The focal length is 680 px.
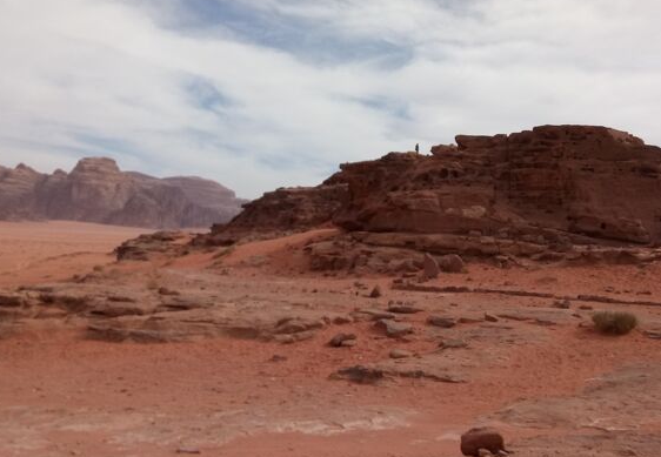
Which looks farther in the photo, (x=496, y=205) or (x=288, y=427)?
(x=496, y=205)

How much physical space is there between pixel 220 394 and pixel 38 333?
5.18m

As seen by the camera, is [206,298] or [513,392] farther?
[206,298]

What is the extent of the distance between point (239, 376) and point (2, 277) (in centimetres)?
2023

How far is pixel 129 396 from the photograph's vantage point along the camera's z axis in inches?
370

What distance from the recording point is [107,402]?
903 centimetres

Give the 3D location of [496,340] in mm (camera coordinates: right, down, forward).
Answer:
(2866, 1925, 11813)

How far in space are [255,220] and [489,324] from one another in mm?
28026

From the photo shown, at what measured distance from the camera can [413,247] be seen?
22239 millimetres

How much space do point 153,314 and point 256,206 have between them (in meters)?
28.2

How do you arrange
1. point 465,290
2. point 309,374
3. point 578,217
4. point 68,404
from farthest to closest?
point 578,217
point 465,290
point 309,374
point 68,404

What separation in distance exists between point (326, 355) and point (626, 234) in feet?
46.3

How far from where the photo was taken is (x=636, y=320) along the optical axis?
12.4 meters

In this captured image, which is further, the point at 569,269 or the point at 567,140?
the point at 567,140

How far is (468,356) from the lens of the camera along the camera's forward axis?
11.1 m

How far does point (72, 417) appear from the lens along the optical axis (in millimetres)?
8117

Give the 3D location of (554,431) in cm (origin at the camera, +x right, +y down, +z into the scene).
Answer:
(237, 216, 729)

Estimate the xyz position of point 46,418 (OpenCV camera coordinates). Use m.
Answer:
(-3.37, 2.26, 8.04)

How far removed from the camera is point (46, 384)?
399 inches

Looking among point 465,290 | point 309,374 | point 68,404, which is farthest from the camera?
point 465,290

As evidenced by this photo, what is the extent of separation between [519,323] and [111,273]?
562 inches

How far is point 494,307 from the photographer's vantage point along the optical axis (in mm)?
14737

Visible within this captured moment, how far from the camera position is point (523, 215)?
22.7m
